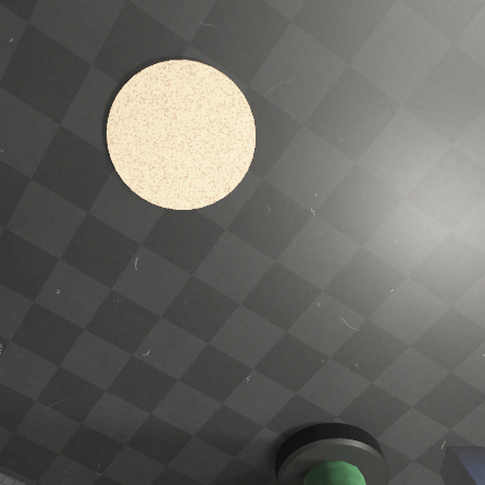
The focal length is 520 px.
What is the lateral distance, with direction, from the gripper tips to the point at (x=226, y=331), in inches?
1.4 in to the right, more or less.
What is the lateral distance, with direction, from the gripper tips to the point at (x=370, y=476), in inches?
6.0 in to the right, more or less.
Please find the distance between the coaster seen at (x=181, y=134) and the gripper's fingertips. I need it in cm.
About 25.4 cm.
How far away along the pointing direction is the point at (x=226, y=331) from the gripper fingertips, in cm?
Roughly 25.9 cm.
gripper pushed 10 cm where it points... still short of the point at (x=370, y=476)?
Yes.
